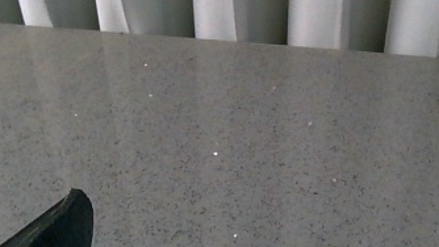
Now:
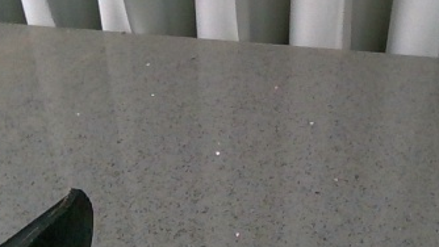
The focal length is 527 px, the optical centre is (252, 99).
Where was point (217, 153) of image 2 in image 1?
[215, 153]
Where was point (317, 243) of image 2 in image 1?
[315, 244]
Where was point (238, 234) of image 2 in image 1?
[236, 235]
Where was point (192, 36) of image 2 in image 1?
[190, 36]
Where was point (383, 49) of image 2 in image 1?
[381, 49]
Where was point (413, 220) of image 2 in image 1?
[411, 220]
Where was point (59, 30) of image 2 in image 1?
[57, 31]
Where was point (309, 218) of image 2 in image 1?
[307, 219]
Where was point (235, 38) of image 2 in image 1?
[233, 38]
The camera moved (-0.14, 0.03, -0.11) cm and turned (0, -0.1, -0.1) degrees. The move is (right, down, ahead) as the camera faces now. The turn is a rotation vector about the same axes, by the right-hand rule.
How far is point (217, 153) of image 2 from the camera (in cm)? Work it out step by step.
In image 1: (215, 153)
Lens distortion: small
With the camera's turn undone = (215, 153) rotated by (0, 0.1, 0.1) degrees = (216, 153)
Shift in x = 216 - 217 = -1 px, too small to triangulate
Depth by eye ≈ 50.3 cm
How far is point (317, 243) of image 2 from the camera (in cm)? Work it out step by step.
In image 1: (315, 244)
Lens distortion: small
With the camera's turn undone = (315, 244) rotated by (0, 0.1, 0.1) degrees = (316, 244)
Shift in x = 316 - 317 = -1 px, too small to triangulate
Depth by eye ≈ 40.8 cm
